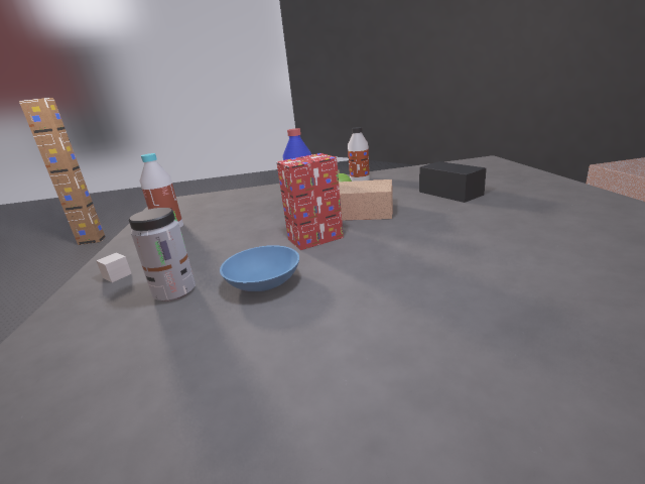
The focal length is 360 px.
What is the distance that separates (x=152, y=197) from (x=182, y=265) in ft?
1.109

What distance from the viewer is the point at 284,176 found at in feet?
2.072

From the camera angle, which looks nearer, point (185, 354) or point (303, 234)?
point (185, 354)

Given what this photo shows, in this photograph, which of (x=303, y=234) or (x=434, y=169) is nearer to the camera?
(x=303, y=234)

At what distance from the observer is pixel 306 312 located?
0.480 meters

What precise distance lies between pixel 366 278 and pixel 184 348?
267 millimetres

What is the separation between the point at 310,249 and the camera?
66.0 centimetres

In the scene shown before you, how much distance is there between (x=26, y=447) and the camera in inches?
12.95

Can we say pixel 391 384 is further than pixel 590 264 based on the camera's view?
No

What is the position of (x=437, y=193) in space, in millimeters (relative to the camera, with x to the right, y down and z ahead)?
(276, -117, 861)

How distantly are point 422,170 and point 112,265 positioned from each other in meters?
0.692

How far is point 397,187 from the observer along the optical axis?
38.28 inches

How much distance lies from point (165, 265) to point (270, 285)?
0.153 metres

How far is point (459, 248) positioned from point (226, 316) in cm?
38.8

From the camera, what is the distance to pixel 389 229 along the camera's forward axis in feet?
2.329

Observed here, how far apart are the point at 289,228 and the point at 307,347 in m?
0.309

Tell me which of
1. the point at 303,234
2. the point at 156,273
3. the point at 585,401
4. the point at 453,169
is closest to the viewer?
the point at 585,401

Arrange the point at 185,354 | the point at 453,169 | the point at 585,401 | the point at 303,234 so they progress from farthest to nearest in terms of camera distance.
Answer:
the point at 453,169 → the point at 303,234 → the point at 185,354 → the point at 585,401

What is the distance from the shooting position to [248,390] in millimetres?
364

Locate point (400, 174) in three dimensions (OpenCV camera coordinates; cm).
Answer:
(23.5, -20.2, 108.6)

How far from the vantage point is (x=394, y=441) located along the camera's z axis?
0.298 metres

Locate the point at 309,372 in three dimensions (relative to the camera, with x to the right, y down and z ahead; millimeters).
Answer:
(-13, 137, 379)

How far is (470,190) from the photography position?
2.634 ft
